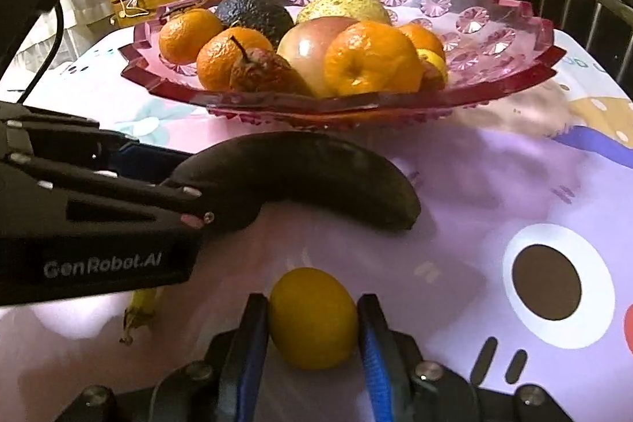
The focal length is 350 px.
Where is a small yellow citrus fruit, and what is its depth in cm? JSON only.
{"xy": [311, 334], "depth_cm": 10.1}
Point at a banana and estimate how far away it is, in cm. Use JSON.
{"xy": [311, 173], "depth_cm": 15.5}
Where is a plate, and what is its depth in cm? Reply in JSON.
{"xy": [513, 87], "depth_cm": 11.6}
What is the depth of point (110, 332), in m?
0.135
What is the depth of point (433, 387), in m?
0.069
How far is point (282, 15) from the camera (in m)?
0.205
